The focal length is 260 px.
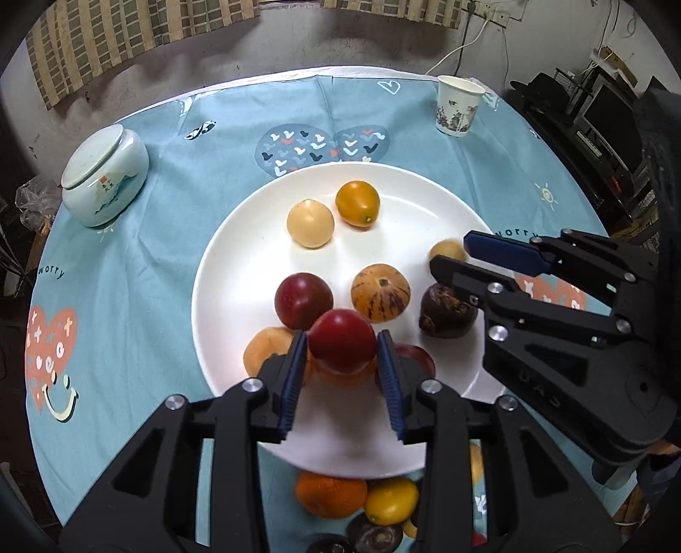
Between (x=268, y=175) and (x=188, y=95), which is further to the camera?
(x=188, y=95)

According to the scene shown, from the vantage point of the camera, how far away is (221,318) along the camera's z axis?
173mm

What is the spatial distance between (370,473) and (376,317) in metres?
0.103

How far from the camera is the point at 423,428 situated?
0.209 feet

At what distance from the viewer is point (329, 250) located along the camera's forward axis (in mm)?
219

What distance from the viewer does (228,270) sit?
18.9cm

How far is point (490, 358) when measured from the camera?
0.249 feet

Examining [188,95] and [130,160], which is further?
[188,95]

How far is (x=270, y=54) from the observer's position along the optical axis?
641 mm

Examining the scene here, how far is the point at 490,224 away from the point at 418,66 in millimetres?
910

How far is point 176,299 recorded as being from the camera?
0.629ft

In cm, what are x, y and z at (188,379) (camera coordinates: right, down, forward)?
(-11.8, 8.5, 16.4)

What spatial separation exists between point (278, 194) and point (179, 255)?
0.109 meters

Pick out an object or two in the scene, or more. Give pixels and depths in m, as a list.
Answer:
- red plum (343, 345): 0.107 m
- plate (221, 272): 0.185 m

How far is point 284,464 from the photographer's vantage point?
0.475ft

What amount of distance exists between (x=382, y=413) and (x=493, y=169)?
32.6cm

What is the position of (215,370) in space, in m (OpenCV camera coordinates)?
(-0.080, 0.065, 0.146)
